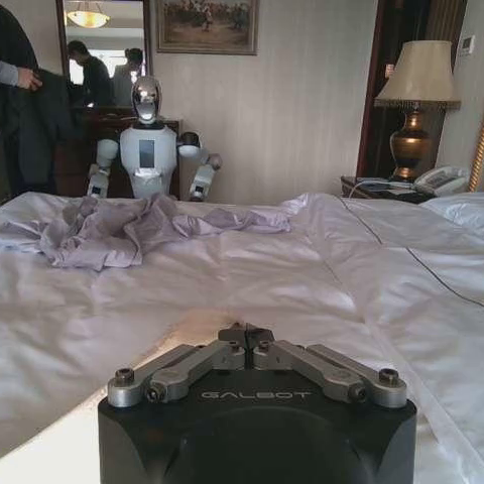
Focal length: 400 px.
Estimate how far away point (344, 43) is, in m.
3.207
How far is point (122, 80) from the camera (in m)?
3.190
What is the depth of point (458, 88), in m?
2.149
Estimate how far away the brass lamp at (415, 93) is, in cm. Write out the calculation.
True size ≈ 58.7 cm
Edges: (407, 43), (425, 153)
Size in the image = √((425 − 407)² + (153 − 43)²) = 111 px
Depth = focal length × true size ÷ size in the image = 400 × 58.7 ÷ 111 = 211.5 cm
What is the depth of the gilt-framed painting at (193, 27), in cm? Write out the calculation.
True size ≈ 78.4 cm
Edges: (157, 27), (256, 27)
Size in the image = 256 − 157 = 99 px
Depth = focal length × true size ÷ size in the image = 400 × 78.4 ÷ 99 = 316.8 cm
